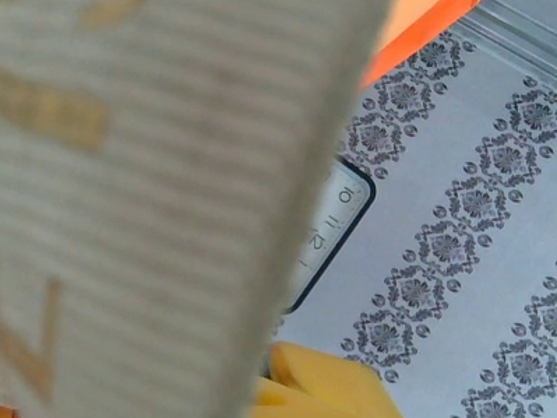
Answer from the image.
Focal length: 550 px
Which one is less deep in the scene, the surface at (348, 214) or the surface at (370, 158)?

The surface at (348, 214)

What is the depth value of the surface at (384, 197), in centimetres?

Roughly 63.3 centimetres

What's the length of the vector from the surface at (370, 158) to the surface at (348, 214), in centimetres?

Roughly 16.9 centimetres

I'm wondering how far the surface at (384, 197) is from the surface at (339, 295). In centimetres, please.

Roughly 12.0 centimetres

